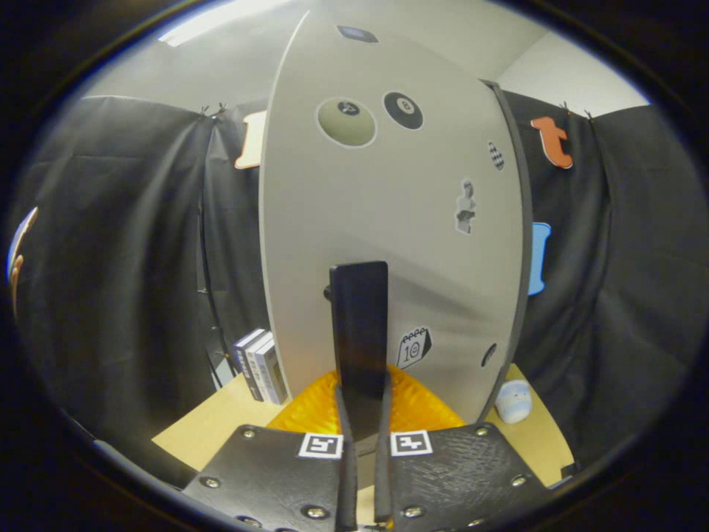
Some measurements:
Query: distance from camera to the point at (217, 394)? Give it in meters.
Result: 0.656 meters
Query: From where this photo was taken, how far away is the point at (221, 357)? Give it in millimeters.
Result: 944 millimeters
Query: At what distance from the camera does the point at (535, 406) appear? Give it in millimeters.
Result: 467 millimeters
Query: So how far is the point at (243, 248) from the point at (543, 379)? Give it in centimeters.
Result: 153.5 centimeters
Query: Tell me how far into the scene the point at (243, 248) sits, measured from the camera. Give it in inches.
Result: 34.9 inches
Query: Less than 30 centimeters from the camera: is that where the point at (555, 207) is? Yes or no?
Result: No
